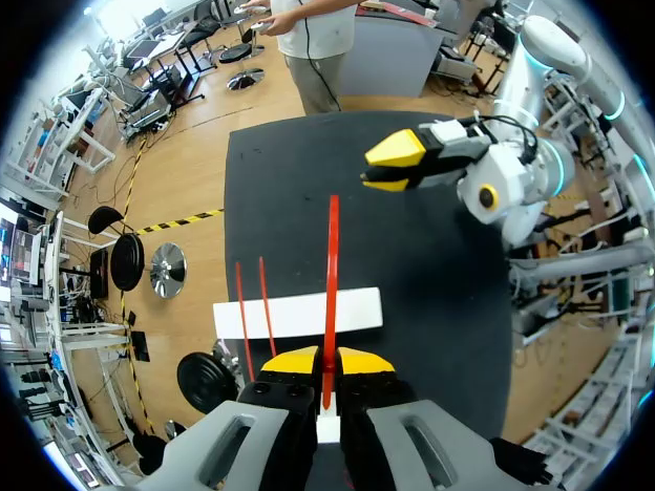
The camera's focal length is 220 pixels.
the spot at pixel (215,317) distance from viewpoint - 330 millimeters
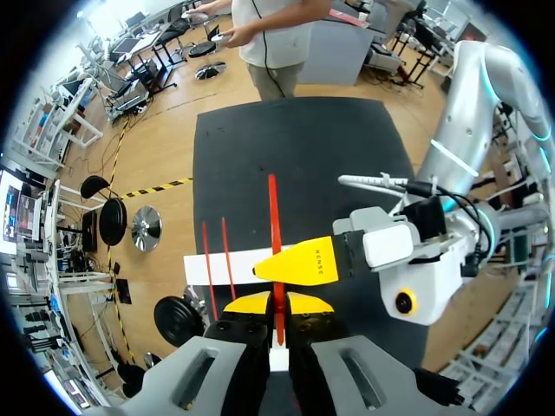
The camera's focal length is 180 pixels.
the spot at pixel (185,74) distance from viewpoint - 1565 millimeters
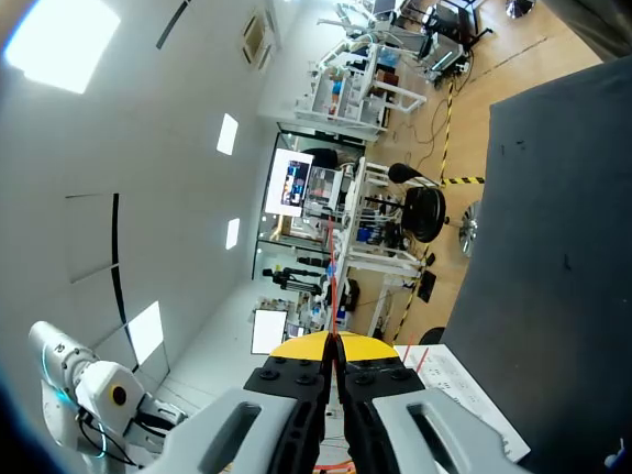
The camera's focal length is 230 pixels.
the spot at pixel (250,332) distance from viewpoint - 3884 millimeters
